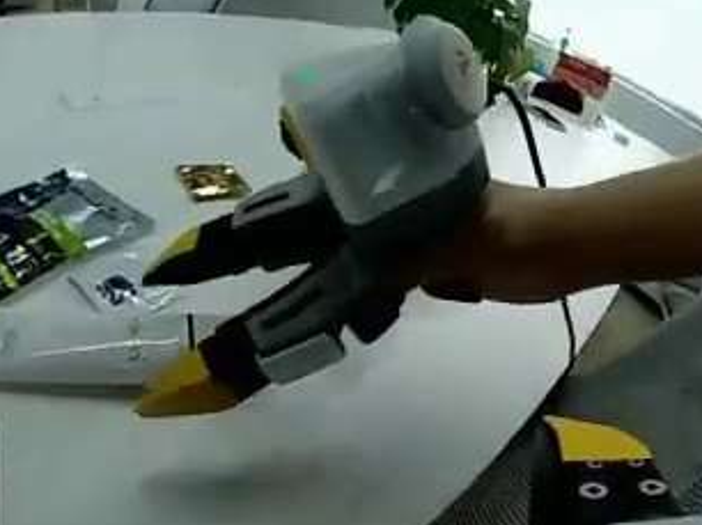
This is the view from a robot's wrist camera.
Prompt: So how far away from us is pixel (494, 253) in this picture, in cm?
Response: Roughly 20 cm

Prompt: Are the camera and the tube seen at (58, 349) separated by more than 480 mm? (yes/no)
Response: No

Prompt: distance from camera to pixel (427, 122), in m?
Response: Roughly 0.16 m

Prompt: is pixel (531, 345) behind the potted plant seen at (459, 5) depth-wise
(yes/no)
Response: No

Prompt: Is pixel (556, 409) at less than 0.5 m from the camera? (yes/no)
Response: Yes

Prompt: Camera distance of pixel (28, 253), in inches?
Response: Roughly 12 in

